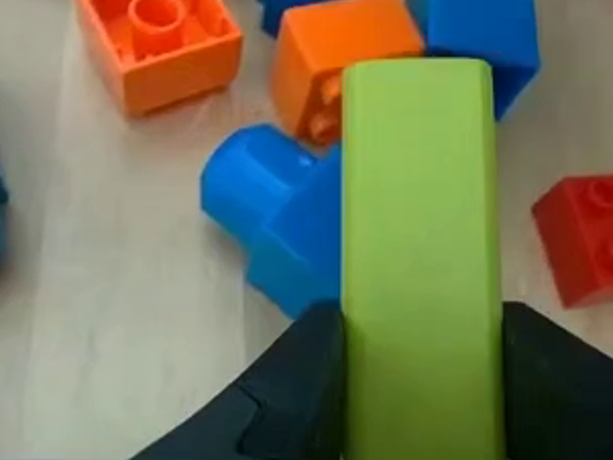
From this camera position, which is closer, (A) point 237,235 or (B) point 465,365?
(B) point 465,365

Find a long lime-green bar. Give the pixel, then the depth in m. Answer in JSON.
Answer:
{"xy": [416, 243], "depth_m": 0.097}

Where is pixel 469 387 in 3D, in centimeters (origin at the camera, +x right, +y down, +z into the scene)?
(2.3, 2.2, 9.2)

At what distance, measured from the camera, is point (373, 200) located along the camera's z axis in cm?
9.9

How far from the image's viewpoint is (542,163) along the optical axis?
0.195 meters

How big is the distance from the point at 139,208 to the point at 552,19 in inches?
6.01

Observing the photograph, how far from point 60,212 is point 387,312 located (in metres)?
0.099

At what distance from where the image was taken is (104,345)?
6.02 inches

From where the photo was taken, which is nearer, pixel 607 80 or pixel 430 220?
pixel 430 220

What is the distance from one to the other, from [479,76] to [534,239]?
0.095 m

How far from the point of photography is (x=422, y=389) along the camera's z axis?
0.305 feet

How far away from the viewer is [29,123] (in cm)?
17.2

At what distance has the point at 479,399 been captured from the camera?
0.301 feet

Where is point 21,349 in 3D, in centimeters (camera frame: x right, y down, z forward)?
(-6.2, 2.6, 15.0)

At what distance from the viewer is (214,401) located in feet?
0.239

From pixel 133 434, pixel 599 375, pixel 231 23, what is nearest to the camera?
pixel 599 375

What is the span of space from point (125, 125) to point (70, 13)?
0.039m

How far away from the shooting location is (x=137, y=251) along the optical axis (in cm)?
16.3
